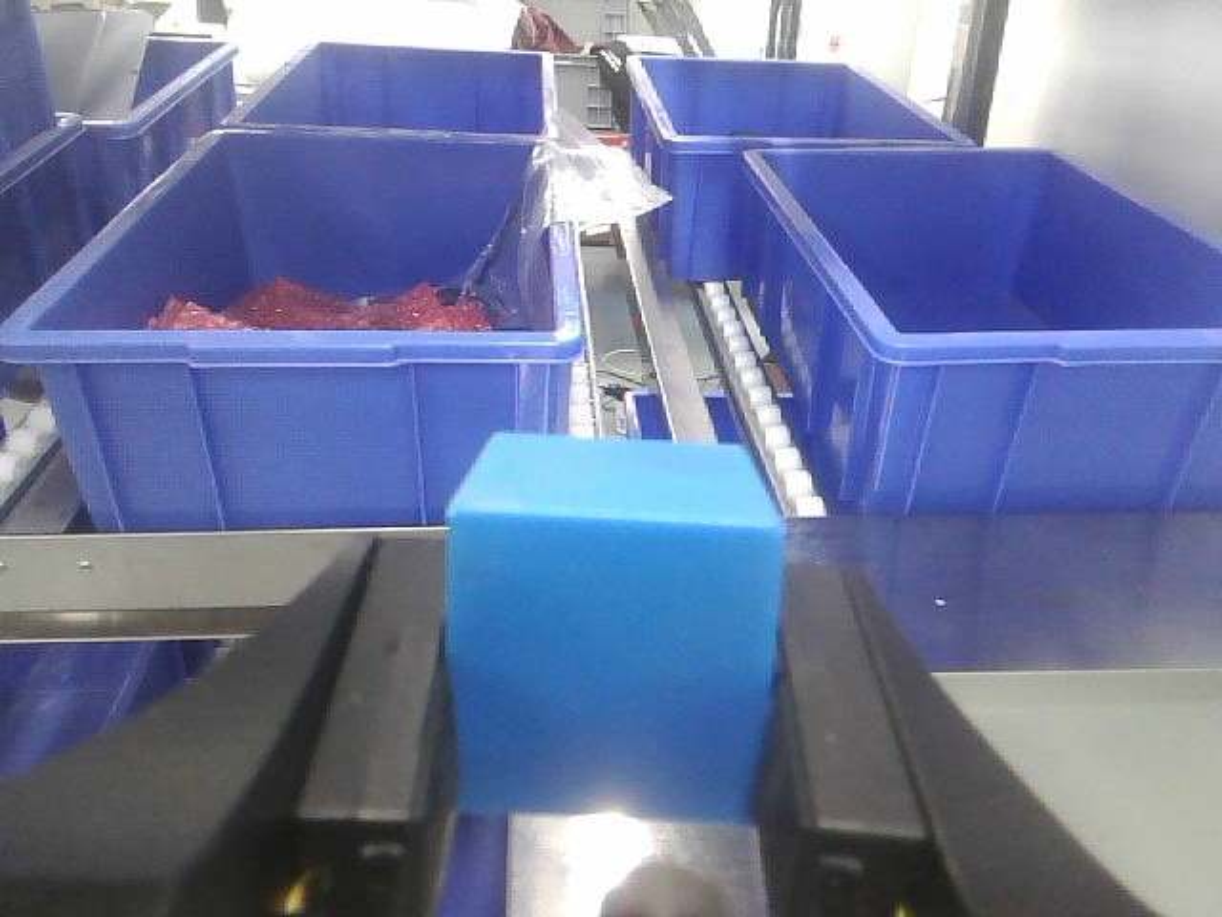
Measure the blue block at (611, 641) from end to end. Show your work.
Actual span ≈ 4.2 cm
Opposite edges: (605, 808), (620, 442)
Apparent span = √((620 − 605)² + (808 − 442)²) = 366 px
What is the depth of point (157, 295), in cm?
75.4
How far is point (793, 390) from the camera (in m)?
0.847
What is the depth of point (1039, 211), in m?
1.017
